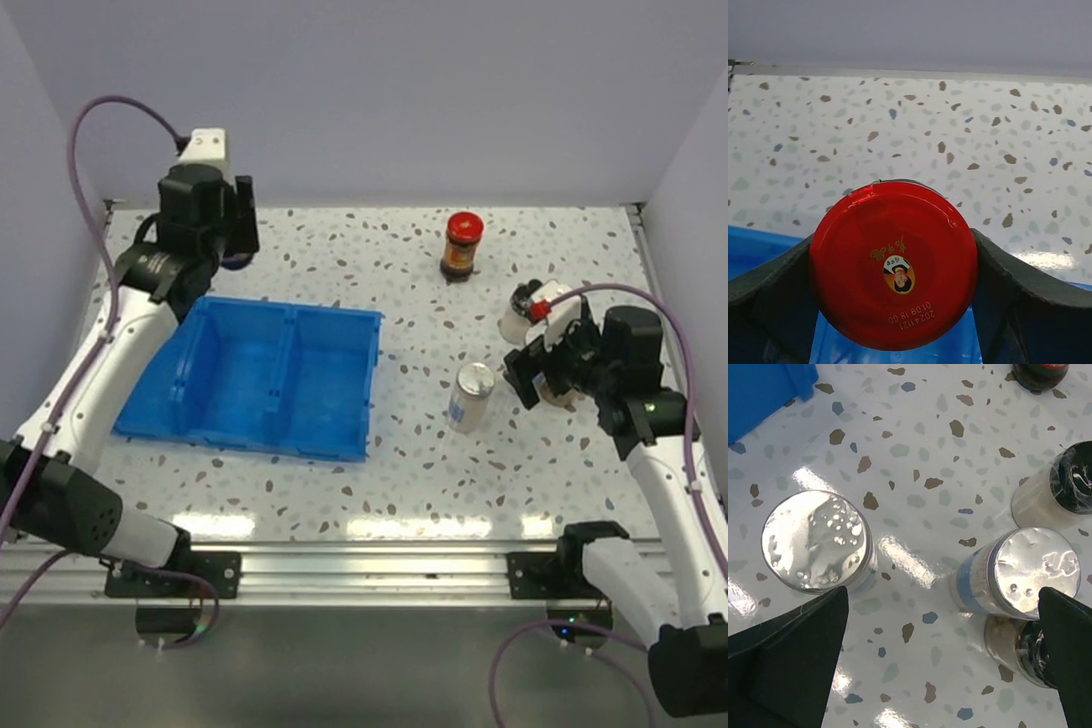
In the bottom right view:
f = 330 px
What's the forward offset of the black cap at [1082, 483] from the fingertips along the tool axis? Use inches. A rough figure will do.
roughly 5in
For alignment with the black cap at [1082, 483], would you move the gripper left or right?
right
